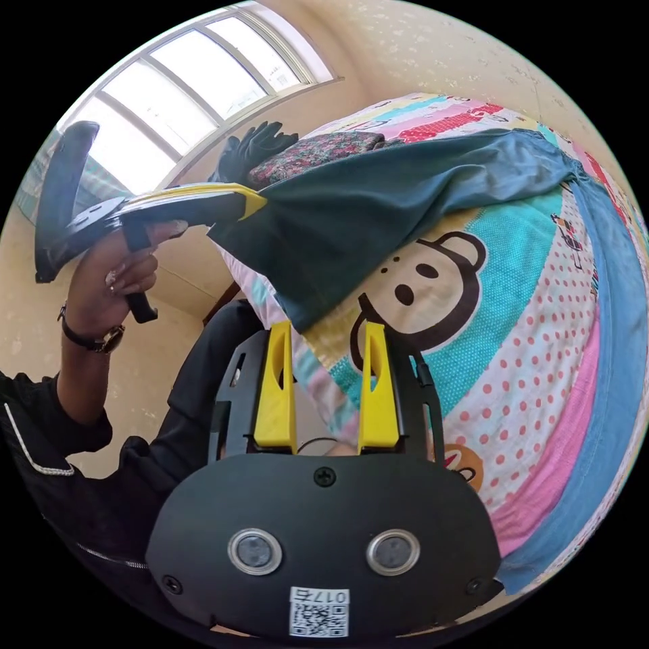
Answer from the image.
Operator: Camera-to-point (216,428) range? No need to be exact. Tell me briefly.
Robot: About 62 mm.
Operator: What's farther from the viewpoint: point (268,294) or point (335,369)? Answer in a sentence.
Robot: Point (268,294), it's more distant.
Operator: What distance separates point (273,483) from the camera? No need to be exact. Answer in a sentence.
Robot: It's roughly 42 mm from the lens.
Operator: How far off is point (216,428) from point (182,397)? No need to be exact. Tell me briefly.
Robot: 286 mm
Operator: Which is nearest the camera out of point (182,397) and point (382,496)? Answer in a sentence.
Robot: That would be point (382,496).
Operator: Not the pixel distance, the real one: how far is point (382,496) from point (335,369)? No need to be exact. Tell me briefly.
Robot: Around 154 mm, point to point.
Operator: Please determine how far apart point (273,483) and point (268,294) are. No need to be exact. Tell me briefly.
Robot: Looks like 250 mm.
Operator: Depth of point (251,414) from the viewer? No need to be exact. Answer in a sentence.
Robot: It's 66 mm away.
